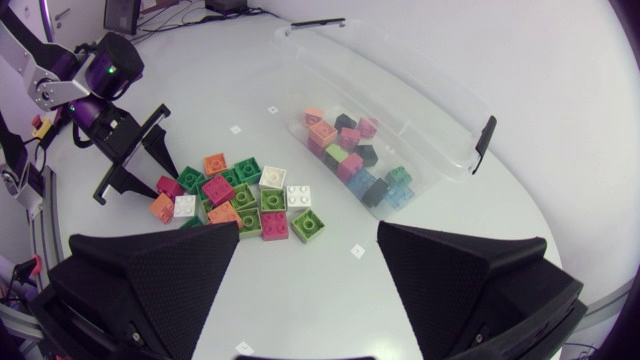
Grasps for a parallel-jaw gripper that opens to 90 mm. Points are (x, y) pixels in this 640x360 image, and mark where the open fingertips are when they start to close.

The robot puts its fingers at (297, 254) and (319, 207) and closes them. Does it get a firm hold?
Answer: Yes

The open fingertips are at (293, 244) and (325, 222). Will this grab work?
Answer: Yes

